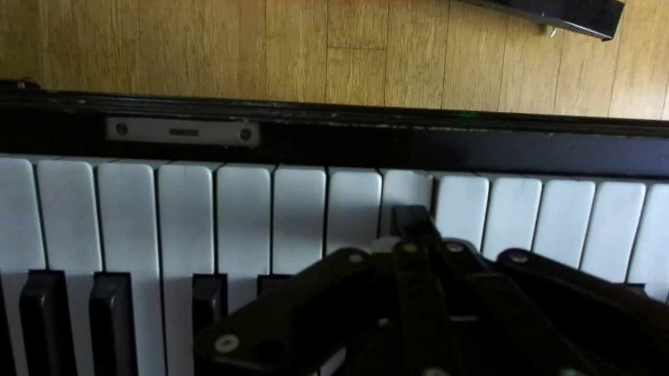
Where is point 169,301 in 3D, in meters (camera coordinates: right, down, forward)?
(-0.073, 0.049, 0.167)

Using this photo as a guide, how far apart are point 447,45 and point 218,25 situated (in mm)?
508

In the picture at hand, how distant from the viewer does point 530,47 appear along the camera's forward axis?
0.88 metres

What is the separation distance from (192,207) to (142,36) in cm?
82.8

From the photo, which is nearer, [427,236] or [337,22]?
[427,236]

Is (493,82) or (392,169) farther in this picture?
(493,82)

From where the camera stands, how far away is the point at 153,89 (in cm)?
84.6

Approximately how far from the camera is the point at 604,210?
17.1 cm

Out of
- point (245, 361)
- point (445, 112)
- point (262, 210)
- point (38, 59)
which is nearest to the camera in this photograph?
point (245, 361)

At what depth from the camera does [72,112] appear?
17.0 centimetres

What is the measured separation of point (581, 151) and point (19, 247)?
25.1cm

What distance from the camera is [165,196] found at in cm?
15.8

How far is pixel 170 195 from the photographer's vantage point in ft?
0.52

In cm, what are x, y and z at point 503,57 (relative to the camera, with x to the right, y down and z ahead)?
(38.1, -30.2, 88.0)

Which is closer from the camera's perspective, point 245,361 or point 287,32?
point 245,361

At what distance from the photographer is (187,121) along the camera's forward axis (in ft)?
0.56

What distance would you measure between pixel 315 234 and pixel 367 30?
30.87 inches

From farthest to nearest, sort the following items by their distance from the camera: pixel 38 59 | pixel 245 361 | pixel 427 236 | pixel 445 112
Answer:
pixel 38 59 → pixel 445 112 → pixel 427 236 → pixel 245 361

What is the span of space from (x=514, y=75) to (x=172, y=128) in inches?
35.32

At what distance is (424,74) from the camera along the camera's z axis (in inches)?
34.53

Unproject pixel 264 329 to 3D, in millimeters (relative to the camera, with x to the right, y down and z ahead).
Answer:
(-17, 33, 89)

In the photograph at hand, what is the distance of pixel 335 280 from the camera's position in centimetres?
10.8

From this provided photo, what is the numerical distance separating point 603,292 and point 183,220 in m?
0.15
